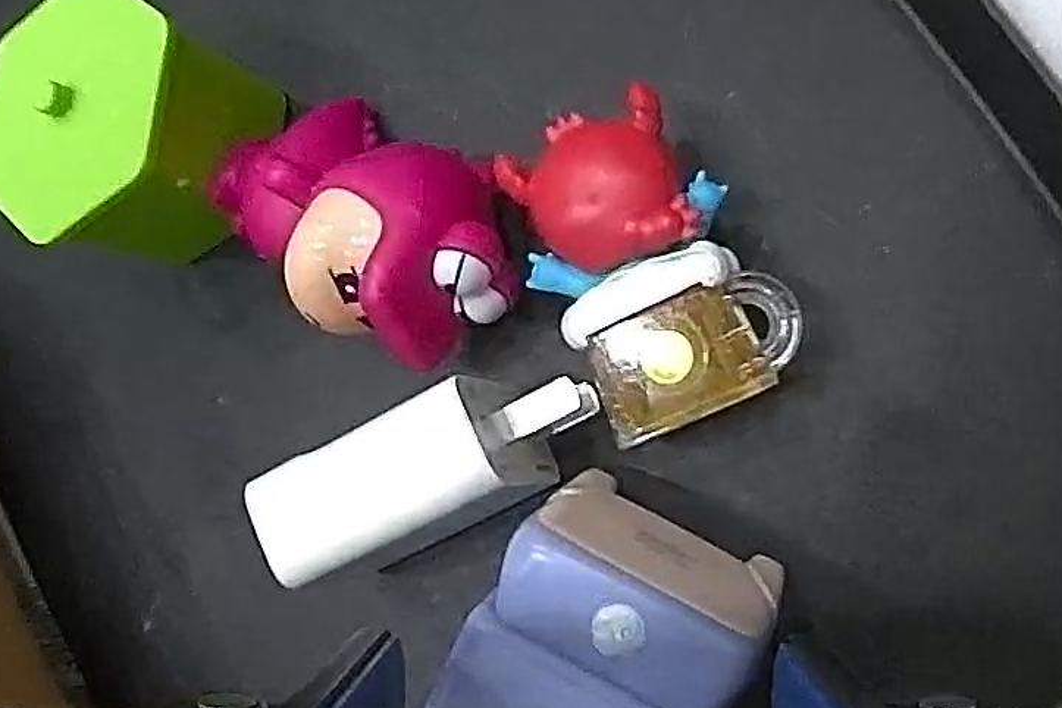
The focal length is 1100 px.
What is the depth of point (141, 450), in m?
0.238
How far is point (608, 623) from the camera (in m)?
0.157
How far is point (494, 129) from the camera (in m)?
0.215
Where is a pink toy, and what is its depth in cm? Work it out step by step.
Pixel: (387, 240)
Endpoints: (288, 292), (462, 156)
Apparent span = √((462 - 288)² + (292 - 156)²) = 221 px
Real span ≈ 4.0 cm
Distance from the camera = focal length × real span / apparent span = 1100 × 4.0 / 221 = 19.9 cm
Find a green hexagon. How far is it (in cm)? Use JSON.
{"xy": [109, 121], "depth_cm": 19.0}
